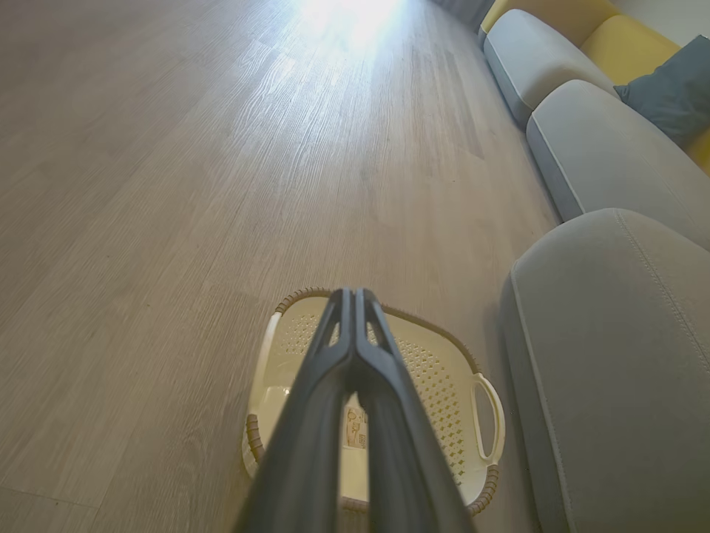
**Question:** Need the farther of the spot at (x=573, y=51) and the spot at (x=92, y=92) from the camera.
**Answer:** The spot at (x=573, y=51).

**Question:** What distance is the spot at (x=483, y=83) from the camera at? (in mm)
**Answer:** 2013 mm.

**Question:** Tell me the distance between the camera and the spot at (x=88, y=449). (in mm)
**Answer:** 393 mm.

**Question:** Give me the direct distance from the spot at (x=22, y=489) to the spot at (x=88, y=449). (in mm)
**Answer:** 62 mm.

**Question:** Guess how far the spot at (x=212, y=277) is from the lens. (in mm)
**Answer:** 587 mm.

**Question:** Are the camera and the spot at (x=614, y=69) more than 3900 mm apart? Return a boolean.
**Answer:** False

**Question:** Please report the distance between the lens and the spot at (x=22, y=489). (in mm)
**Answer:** 351 mm.

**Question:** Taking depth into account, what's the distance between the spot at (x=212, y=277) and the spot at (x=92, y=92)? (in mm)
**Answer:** 500 mm.

